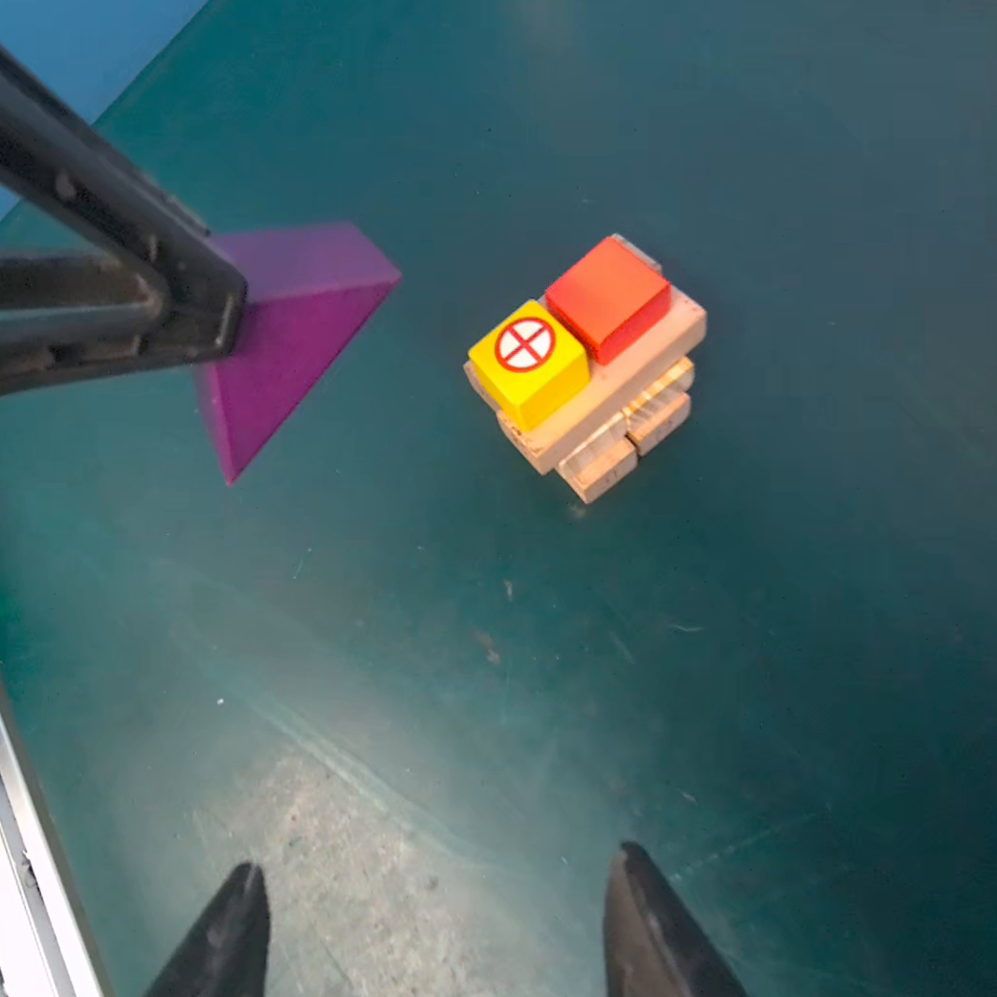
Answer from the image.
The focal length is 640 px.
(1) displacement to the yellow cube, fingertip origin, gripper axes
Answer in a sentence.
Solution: You'd move 1.7 inches to the right, 1.5 inches up and 6.0 inches forward.
